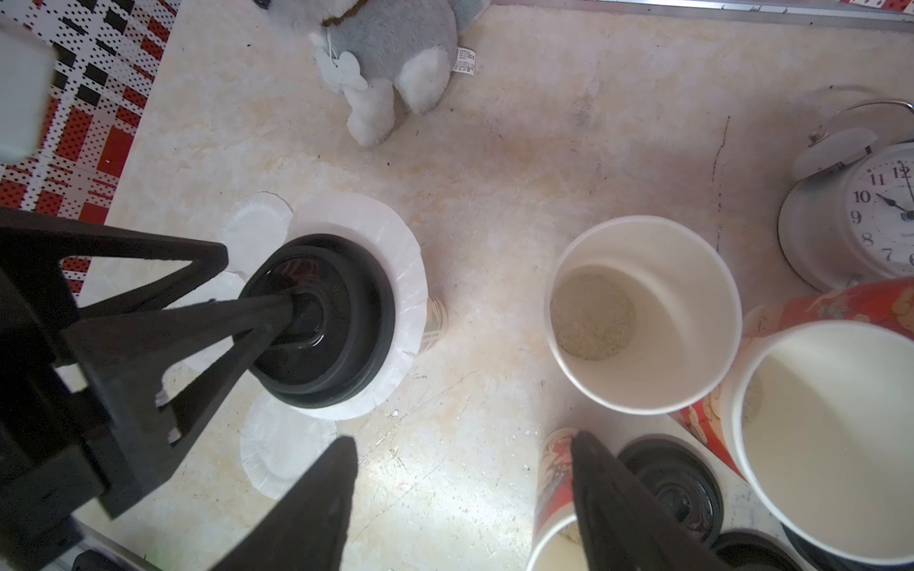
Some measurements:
the black lid at pixel column 322, row 361 left-right relation to gripper - left
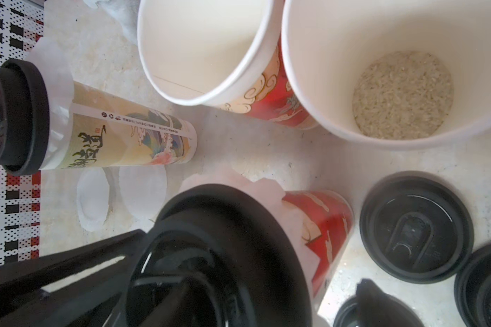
the cup at pixel column 211, row 7 left-right relation to gripper - left
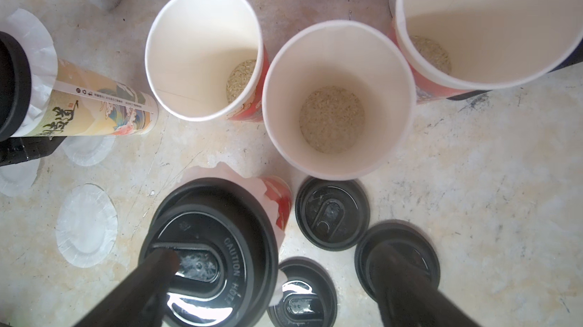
the black lid at pixel column 331, row 203 left-right relation to gripper - right
